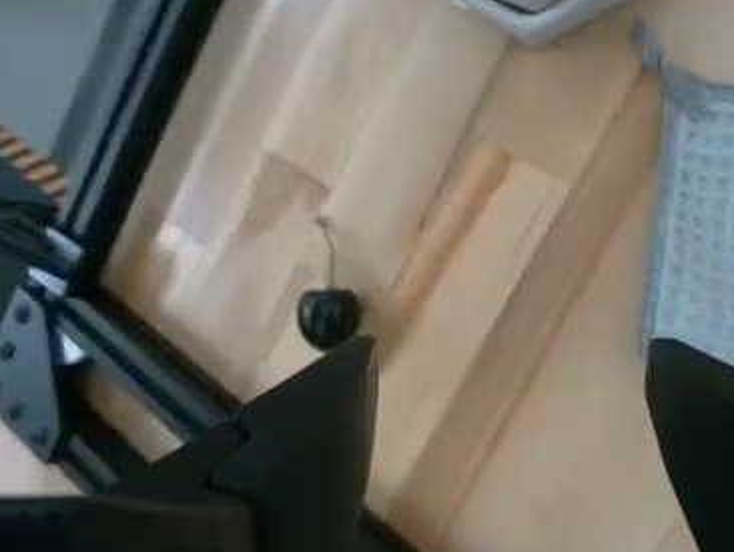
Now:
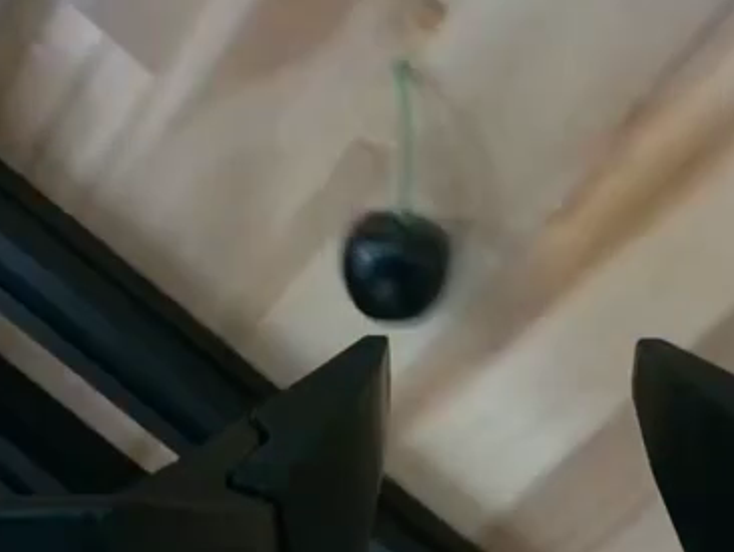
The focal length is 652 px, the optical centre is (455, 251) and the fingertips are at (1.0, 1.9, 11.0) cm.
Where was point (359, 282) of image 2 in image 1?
[307, 327]
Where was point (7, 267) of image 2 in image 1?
[130, 360]
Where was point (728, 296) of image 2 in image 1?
[491, 312]
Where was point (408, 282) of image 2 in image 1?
[334, 321]
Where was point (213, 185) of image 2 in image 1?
[231, 302]
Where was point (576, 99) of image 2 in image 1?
[393, 220]
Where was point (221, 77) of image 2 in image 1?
[234, 244]
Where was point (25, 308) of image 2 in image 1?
[134, 377]
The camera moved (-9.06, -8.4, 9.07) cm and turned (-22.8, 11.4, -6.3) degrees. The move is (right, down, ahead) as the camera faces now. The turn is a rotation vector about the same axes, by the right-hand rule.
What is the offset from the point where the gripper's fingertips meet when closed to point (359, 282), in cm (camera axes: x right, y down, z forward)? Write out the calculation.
Same point in image 1: (307, 327)
Lens distortion: small
With the camera's turn undone = (307, 327) rotated by (22.8, -11.4, 6.3) degrees = (158, 31)
Shift in y = 31 - 282 = -251 px
Pixels from centre = 31 - 251 = -220 px
Depth = (focal length * move down - pixels from centre * move ahead) / shift = (652 * (-8.4) - (-220) * 9.07) / (-251) = (-5476.8 - (-1995.4)) / (-251) = -3481.4 / (-251) = 13.9 cm
Right of the camera = (x - centre x) * depth / focal length = (359 - 455) * 13.9 / 652 = -2.0 cm
Down from the camera = (y - centre y) * depth / focal length = (282 - 251) * 13.9 / 652 = 0.7 cm
From the fingertips = (right, down, depth) - fingertips = (-2.0, 0.7, 13.9) - (1.0, 1.9, 11.0) = (-3.0, -1.2, 2.9) cm
Would closing now pinch that exact spot? no
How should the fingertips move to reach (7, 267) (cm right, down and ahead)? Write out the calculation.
Same point in image 1: (130, 360)
Lens distortion: small
With the camera's turn undone = (130, 360) rotated by (22.8, -11.4, 6.3) degrees = (-62, 42)
Shift in y = 42 - 267 = -225 px
Pixels from centre = 42 - 251 = -209 px
Depth = (focal length * move down - pixels from centre * move ahead) / shift = (652 * (-8.4) - (-209) * 9.07) / (-225) = (-5476.8 - (-1895.63)) / (-225) = -3581.17 / (-225) = 15.9 cm
Right of the camera: about -11.1 cm
Down from the camera: about 0.4 cm
From the fingertips = (right, down, depth) - fingertips = (-11.1, 0.4, 15.9) - (1.0, 1.9, 11.0) = (-12.1, -1.5, 4.9) cm
Would closing now pinch that exact spot? no
